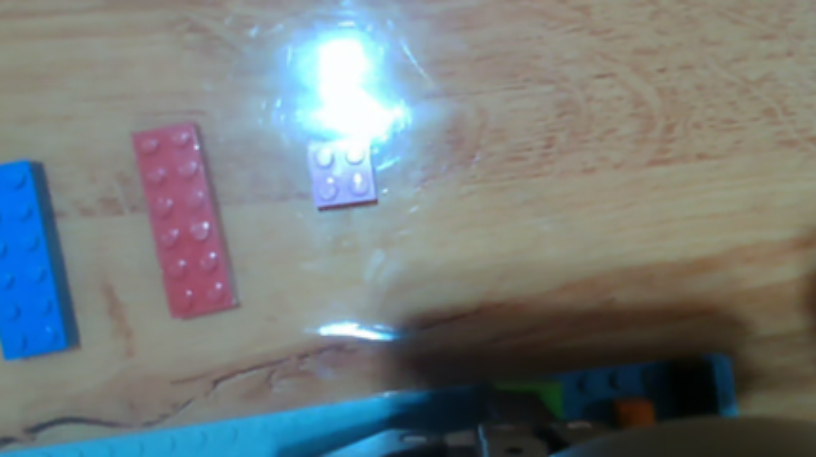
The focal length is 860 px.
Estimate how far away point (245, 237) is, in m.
0.227
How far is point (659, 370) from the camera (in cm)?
22.7
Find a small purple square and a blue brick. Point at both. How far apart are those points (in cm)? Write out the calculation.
Small purple square: pixel (338, 158), depth ≈ 22.1 cm
Blue brick: pixel (10, 196), depth ≈ 21.6 cm
Difference across the image ≈ 8.3 cm
Depth difference = 22.1 − 21.6 = 0.5 cm
Total distance = √(difference across the image² + depth difference²) = √(8.3² + 0.5²) = 8.3 cm
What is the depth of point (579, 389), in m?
0.227
